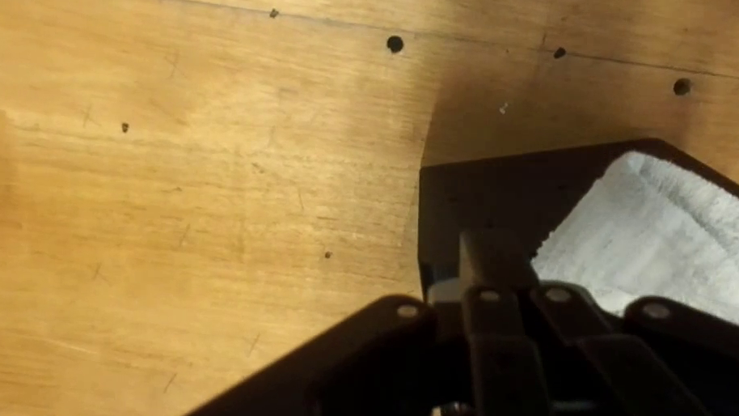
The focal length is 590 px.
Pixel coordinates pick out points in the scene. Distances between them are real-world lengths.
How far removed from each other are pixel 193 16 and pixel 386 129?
12.5 centimetres

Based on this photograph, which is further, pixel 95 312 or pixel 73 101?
pixel 95 312

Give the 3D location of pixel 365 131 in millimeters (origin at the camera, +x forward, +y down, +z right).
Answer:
(343, -45, -3)

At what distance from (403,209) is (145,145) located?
0.524 feet

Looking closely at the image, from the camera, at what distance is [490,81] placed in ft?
1.074

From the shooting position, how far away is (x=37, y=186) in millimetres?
374

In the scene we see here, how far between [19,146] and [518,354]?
363 millimetres

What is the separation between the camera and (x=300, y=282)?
0.380 m

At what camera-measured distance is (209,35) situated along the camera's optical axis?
33.3 cm

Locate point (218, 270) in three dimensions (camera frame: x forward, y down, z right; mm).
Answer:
(382, 40, -96)

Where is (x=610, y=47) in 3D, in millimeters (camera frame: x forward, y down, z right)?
(316, -87, 130)

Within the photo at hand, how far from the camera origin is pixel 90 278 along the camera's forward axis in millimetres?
393

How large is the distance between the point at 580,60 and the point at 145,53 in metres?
0.245

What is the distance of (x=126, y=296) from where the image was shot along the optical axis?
0.395 metres

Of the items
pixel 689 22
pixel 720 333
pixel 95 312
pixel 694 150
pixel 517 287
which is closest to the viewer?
pixel 720 333

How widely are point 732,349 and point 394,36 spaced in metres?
0.253

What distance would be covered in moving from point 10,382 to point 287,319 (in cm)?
20.8

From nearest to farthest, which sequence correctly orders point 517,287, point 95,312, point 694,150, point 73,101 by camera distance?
point 517,287 → point 694,150 → point 73,101 → point 95,312

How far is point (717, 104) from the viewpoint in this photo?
0.320 metres

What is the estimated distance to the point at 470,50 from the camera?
0.323 metres

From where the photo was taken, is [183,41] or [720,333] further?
[183,41]

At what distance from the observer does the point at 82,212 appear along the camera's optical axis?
377 millimetres
